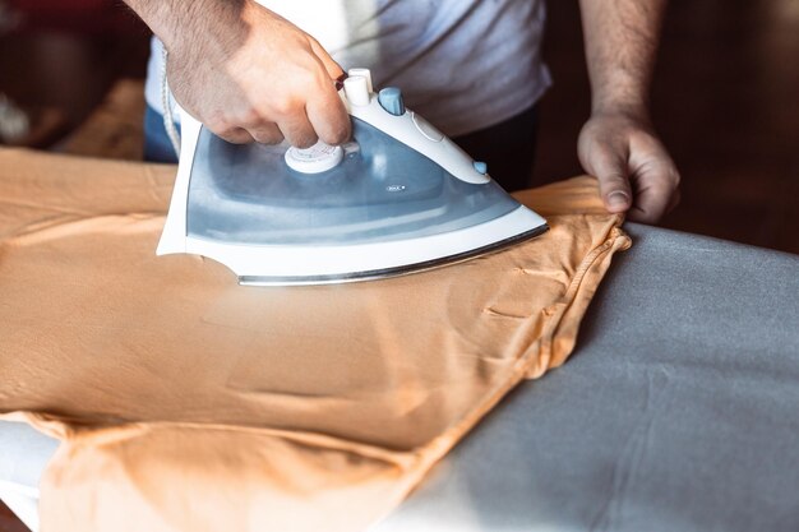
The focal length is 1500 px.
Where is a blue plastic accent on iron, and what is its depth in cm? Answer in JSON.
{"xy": [329, 195], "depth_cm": 108.4}
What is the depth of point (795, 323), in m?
0.992
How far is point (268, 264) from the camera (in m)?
1.076
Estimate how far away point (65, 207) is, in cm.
119.2
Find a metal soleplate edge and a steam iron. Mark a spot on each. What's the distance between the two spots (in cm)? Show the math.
Metal soleplate edge: at (395, 269), depth: about 106.4 cm
Steam iron: at (341, 199), depth: about 108.5 cm
Difference in the image plane: about 6.4 cm
Depth difference = 108.5 - 106.4 = 2.1 cm
Straight-line distance = sqrt(difference in the image plane^2 + depth difference^2) = sqrt(6.4^2 + 2.1^2) = 6.7 cm
